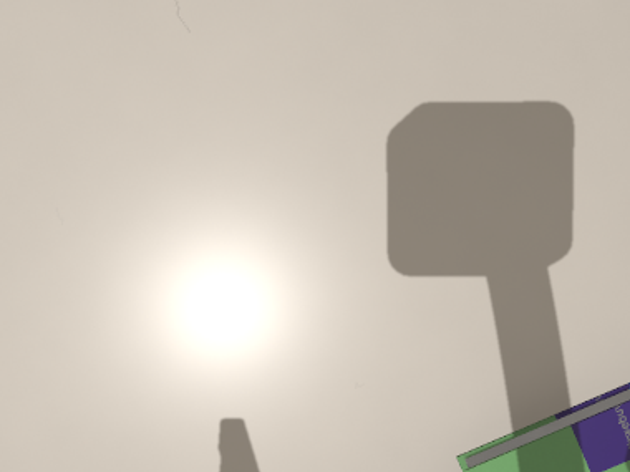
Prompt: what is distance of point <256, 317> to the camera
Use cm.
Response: 18 centimeters

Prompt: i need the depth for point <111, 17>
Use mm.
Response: 182 millimeters

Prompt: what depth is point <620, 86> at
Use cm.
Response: 18 centimeters

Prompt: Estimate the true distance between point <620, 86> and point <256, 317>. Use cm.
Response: 13 centimeters

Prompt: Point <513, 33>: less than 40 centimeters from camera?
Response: yep

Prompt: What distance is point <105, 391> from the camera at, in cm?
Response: 18 centimeters

